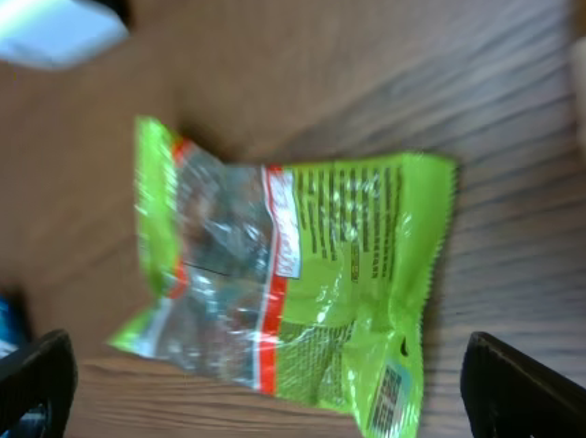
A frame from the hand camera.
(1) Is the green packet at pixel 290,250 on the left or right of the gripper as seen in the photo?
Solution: right
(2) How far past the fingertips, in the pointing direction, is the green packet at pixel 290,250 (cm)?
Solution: 11.1
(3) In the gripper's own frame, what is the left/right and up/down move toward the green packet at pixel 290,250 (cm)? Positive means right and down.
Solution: [1.1, 4.3]
